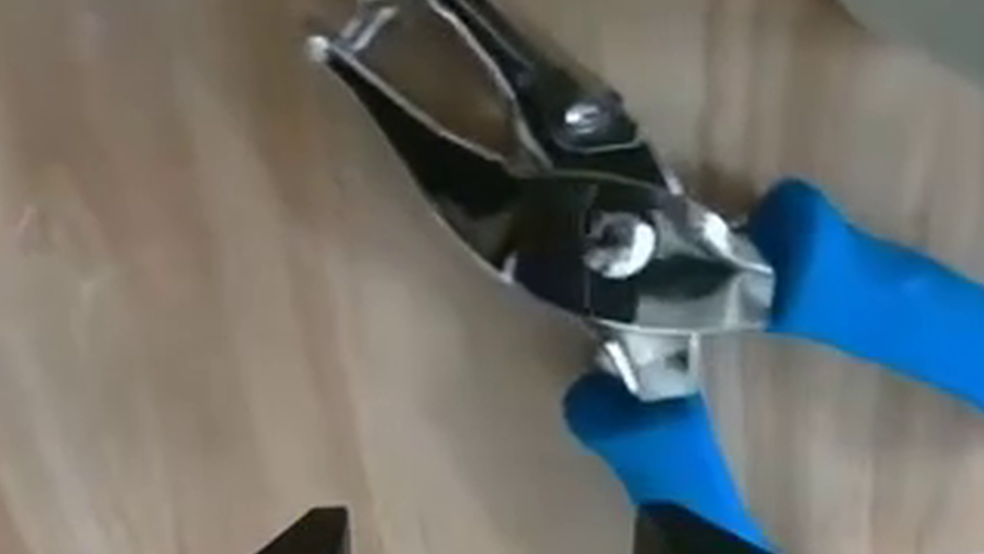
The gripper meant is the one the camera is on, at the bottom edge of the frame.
Which direction and how far sideways to align the fingertips with the handle at 874,303 in cm? Roughly is fine.
=> About 5 cm to the right.
Looking at this wrist-camera photo, should the end effector go up or down to be pointed right at the handle at 874,303?
=> Go up.
Compute the depth of the handle at 874,303 in camera coordinates. (in cm) Roughly is fine.
=> 12 cm or so.
